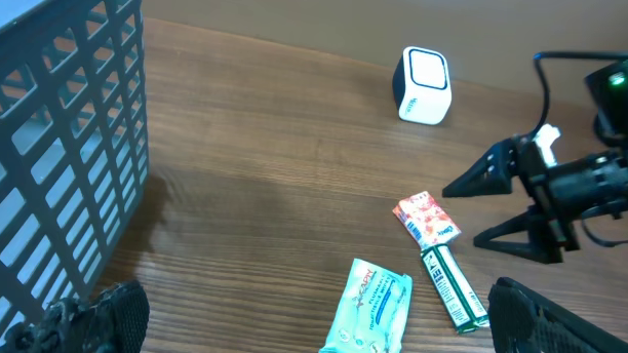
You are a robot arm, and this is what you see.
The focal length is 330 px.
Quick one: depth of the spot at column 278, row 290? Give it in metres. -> Looks like 0.353 metres.
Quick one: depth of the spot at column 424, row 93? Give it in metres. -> Looks like 0.572 metres.
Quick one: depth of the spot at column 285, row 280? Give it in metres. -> Looks like 0.361 metres.
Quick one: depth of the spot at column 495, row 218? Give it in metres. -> Looks like 0.491 metres.
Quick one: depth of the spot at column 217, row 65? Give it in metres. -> Looks like 0.603 metres.
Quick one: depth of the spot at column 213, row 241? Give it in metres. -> Looks like 0.375 metres.
